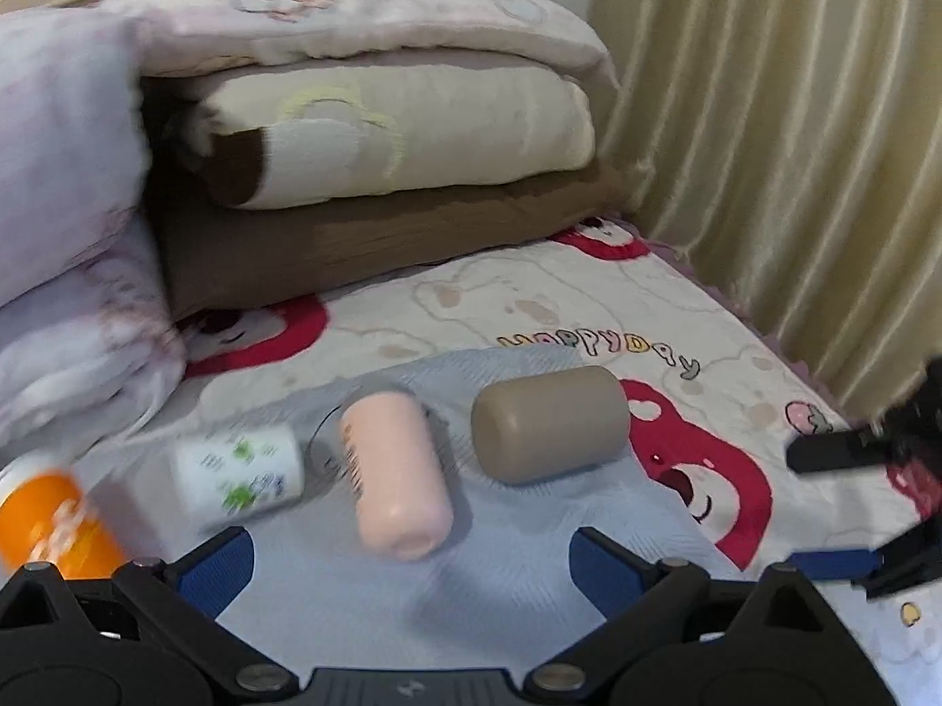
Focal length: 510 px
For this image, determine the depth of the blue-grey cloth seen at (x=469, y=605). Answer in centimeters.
About 30.3 centimeters.
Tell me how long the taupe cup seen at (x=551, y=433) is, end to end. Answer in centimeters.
Somewhere around 11.9 centimeters.
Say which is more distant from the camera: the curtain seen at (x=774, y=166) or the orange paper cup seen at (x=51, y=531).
The curtain is the more distant one.
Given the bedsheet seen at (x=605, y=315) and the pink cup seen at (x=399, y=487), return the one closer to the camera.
That would be the pink cup.
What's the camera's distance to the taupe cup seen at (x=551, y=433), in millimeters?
334 millimeters from the camera.
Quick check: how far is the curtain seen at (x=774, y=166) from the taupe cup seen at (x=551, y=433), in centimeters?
I'd say 83.0 centimeters.
